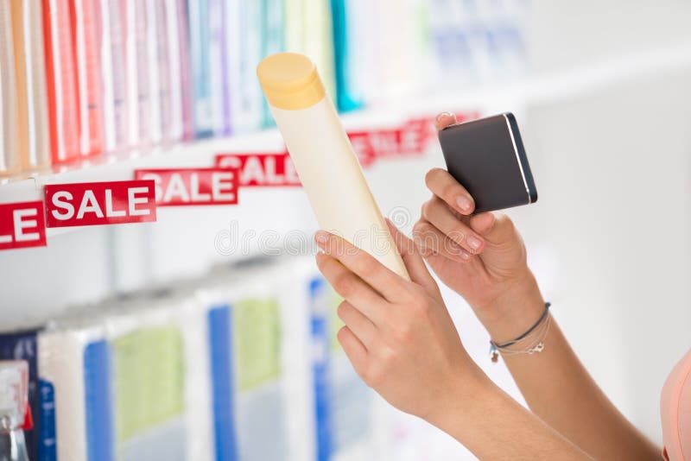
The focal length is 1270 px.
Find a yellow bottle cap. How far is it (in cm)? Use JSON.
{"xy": [290, 81], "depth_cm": 91.7}
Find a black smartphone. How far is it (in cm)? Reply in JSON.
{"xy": [490, 161], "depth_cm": 108.5}
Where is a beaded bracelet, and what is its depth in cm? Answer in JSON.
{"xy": [524, 337], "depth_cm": 123.8}
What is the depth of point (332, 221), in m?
0.97
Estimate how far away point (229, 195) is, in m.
1.06
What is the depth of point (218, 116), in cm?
117.7
